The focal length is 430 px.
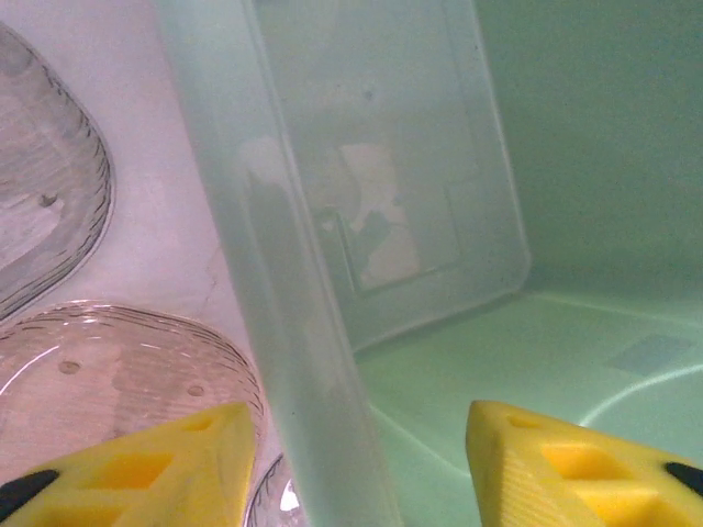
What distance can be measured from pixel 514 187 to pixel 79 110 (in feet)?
0.912

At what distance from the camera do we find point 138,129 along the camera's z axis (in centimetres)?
22.8

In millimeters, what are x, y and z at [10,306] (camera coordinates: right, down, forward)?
(-165, 21, 206)

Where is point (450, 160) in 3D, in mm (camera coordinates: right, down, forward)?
(68, -70, 298)

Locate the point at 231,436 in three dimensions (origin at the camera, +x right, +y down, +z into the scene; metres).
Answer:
(-0.023, 0.033, 0.081)

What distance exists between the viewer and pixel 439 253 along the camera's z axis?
0.295 meters

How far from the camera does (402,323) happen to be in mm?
284

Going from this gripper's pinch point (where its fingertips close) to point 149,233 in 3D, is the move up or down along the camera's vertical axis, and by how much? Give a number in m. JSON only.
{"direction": "up", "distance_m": 0.051}

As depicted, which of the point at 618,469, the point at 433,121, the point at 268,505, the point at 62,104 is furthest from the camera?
the point at 433,121

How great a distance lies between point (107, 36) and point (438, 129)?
20.2cm

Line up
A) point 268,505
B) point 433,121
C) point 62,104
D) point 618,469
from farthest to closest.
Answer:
point 433,121 > point 268,505 > point 62,104 > point 618,469

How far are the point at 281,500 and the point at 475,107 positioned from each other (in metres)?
0.287

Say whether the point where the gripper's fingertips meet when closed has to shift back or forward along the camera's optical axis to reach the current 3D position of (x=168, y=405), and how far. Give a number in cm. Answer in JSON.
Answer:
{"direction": "forward", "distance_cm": 13.8}

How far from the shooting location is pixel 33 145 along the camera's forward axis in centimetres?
21.0

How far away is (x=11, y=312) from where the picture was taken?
0.206 metres

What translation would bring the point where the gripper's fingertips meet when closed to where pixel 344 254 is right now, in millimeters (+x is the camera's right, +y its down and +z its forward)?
(-6, -40, 176)

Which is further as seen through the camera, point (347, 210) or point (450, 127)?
point (450, 127)

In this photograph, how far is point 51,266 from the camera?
21.2 centimetres

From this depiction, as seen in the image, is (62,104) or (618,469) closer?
(618,469)

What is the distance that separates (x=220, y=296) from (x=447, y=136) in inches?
7.25

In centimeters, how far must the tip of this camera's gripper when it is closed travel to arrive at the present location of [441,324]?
20.4

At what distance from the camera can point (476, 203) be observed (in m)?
0.306

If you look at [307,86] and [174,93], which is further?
[307,86]

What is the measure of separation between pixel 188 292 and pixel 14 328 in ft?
0.265

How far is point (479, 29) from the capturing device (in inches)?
12.08

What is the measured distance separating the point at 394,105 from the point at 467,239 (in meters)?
0.104

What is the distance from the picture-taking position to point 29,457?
8.20 inches
